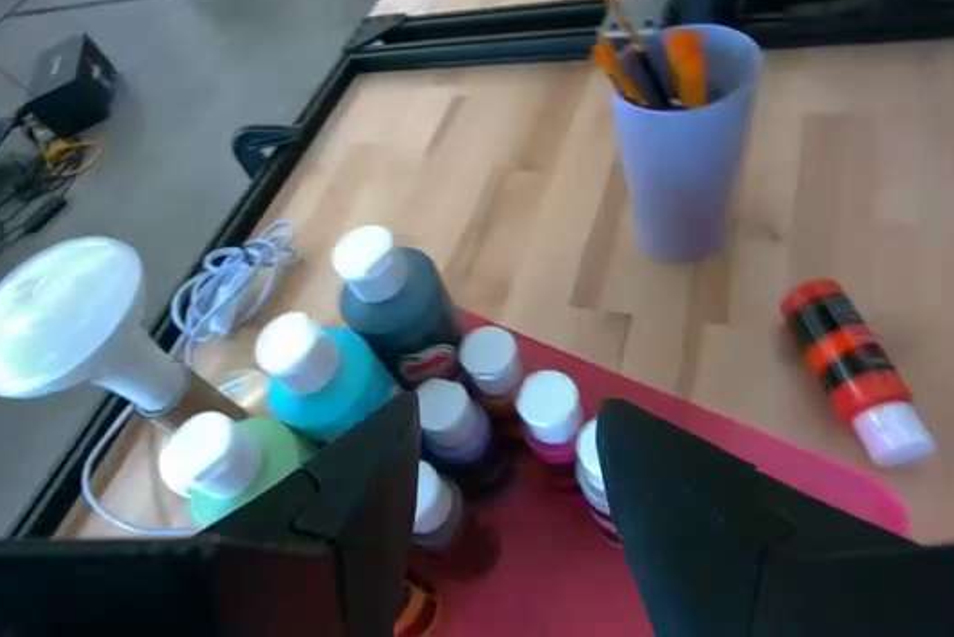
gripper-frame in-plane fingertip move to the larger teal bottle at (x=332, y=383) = 2.4 inches to the left, 2.1 inches down.
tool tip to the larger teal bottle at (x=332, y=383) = 5.8 inches.
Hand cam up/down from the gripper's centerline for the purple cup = Up.
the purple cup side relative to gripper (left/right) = Right.
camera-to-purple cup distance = 12.1 inches.
